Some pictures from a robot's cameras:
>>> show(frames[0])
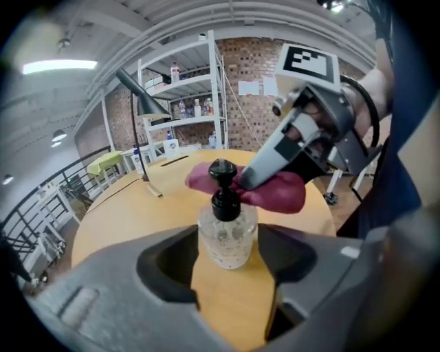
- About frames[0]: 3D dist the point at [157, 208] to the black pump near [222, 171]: 298 mm
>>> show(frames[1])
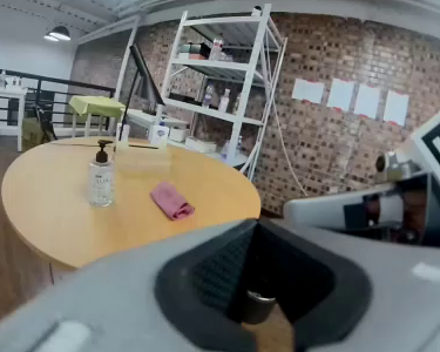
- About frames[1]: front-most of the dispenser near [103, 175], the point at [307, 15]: The dispenser near [103, 175]
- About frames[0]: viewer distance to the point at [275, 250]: 62 mm
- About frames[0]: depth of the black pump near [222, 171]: 69 mm
